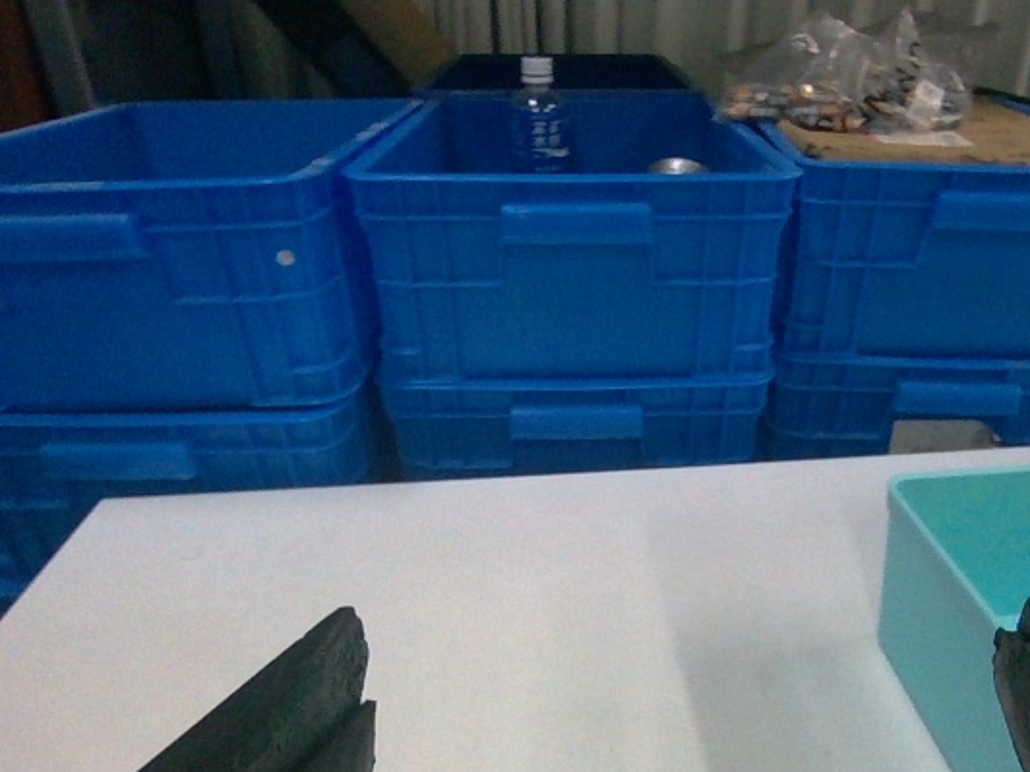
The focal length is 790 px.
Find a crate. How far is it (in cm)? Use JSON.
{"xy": [612, 267], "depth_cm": 56.5}
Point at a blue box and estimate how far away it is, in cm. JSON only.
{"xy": [982, 262], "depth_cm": 61.5}
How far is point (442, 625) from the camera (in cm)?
45.2
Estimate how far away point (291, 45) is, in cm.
125.1
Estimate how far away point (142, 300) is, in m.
0.510
